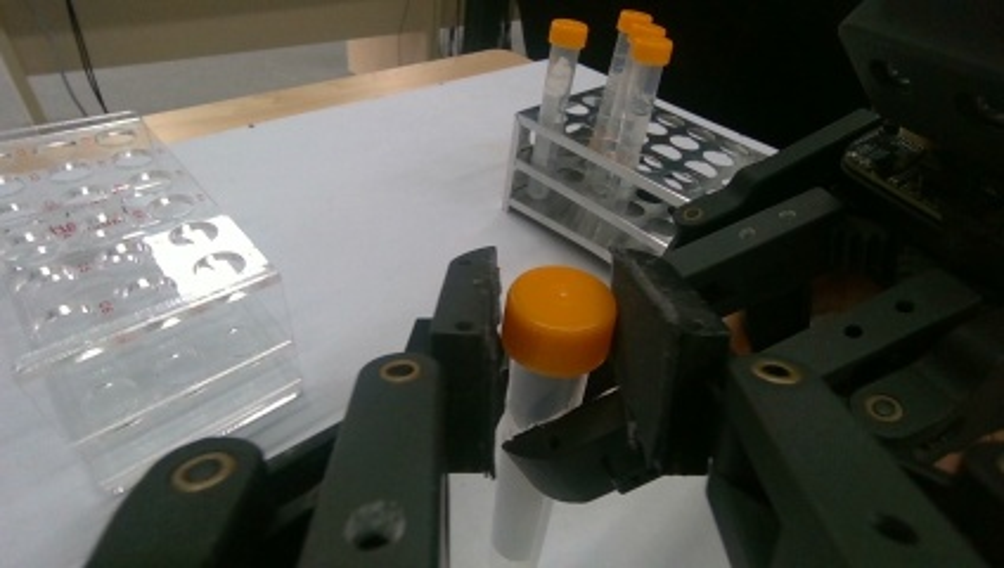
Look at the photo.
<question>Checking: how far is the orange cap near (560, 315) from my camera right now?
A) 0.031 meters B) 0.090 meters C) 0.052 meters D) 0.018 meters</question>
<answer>B</answer>
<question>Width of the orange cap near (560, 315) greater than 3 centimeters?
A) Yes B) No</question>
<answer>B</answer>
